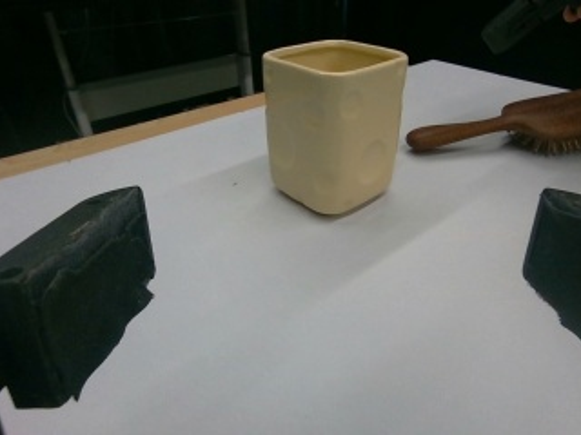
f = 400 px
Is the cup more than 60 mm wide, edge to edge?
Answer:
Yes.
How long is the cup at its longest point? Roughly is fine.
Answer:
137 mm.
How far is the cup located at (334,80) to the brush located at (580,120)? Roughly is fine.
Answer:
280 mm.
